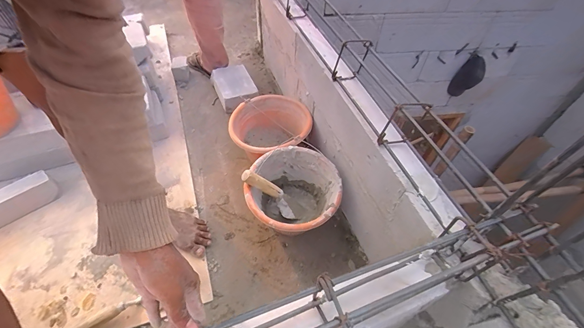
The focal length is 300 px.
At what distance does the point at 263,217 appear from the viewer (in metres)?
0.728

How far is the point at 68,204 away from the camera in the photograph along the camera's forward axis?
0.916 m

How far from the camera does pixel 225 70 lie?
119.0 cm

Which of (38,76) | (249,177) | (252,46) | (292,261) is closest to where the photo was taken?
(38,76)

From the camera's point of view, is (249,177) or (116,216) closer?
(116,216)

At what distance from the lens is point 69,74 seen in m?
0.301

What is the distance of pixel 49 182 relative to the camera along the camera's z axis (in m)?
0.901

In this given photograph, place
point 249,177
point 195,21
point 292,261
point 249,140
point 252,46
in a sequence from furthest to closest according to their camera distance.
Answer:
point 252,46, point 195,21, point 249,140, point 292,261, point 249,177

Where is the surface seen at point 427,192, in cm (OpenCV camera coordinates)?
(25.7, 5.4, 56.0)

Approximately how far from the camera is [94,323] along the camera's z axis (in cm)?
70.9

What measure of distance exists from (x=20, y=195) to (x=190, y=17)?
2.596ft

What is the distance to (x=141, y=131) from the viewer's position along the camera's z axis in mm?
336

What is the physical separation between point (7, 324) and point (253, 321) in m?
0.427

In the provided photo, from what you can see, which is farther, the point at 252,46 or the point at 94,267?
the point at 252,46

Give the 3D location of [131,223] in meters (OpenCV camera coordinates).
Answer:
(-0.183, 0.068, 0.339)

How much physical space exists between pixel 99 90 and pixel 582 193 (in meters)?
2.507

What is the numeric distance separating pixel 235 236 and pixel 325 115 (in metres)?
0.439

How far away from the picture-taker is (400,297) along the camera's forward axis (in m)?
0.415

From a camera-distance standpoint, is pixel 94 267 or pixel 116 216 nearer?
pixel 116 216

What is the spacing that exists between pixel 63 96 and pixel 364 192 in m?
0.604

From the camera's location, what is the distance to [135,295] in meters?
0.745

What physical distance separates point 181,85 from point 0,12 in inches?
36.29

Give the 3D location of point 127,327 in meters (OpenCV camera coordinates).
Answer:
(-0.389, 0.389, 0.705)
